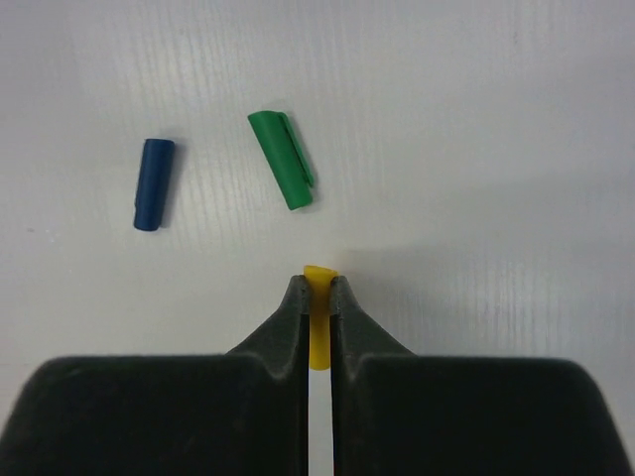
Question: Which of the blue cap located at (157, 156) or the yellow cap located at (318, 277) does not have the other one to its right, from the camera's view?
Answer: The yellow cap.

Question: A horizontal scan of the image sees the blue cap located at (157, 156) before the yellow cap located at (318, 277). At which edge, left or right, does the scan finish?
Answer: Right.

